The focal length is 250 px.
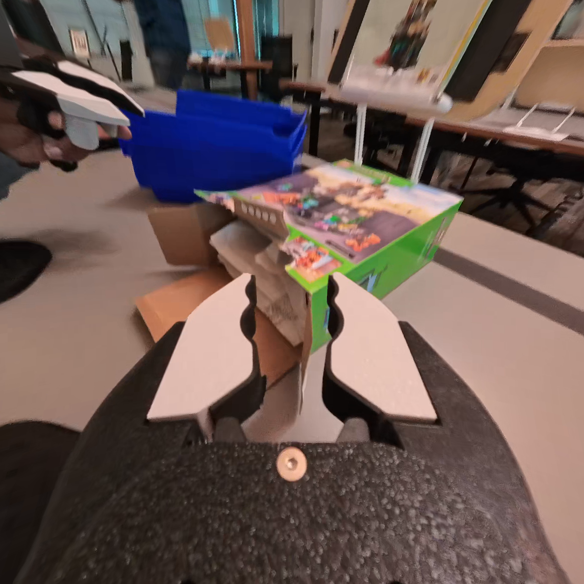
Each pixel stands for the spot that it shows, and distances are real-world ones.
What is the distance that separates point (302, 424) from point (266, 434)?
0.030m

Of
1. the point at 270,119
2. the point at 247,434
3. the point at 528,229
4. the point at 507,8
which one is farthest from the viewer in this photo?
the point at 528,229

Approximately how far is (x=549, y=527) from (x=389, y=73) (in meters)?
0.557

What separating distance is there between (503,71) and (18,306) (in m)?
0.648

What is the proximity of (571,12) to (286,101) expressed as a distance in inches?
146.71

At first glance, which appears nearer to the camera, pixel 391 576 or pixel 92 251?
pixel 391 576

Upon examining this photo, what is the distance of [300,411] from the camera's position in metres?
0.206

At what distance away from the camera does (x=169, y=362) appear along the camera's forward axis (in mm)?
76

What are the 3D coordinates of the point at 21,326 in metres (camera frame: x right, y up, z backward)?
(-0.290, -0.037, -0.262)

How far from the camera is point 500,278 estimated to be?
0.336 m

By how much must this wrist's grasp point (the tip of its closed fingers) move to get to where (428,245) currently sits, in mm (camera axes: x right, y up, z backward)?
(169, 50, -159)

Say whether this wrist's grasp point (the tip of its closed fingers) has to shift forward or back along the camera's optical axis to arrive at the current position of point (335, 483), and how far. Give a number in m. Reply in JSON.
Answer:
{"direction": "back", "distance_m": 0.097}

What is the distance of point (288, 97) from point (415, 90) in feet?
16.650

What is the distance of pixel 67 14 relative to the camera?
14.213ft

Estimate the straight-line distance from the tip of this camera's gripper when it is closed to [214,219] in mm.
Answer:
204

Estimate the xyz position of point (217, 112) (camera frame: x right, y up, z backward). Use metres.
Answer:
(-0.161, 0.390, -0.532)

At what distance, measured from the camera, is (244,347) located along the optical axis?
8.1 centimetres

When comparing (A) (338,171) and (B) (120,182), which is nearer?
(A) (338,171)

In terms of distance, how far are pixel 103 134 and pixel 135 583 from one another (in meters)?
0.966

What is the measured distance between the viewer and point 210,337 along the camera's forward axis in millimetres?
85

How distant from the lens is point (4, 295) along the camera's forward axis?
28.5 centimetres

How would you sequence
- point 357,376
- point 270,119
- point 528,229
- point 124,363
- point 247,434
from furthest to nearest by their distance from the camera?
point 528,229
point 270,119
point 124,363
point 247,434
point 357,376

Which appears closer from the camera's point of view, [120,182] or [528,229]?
[120,182]

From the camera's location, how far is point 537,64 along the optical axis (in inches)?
41.41

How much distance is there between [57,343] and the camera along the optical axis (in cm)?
24.9

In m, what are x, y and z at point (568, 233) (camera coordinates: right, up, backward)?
(2.016, 0.425, -1.789)

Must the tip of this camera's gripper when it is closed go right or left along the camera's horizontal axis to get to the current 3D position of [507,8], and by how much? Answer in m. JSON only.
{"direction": "right", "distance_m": 0.259}
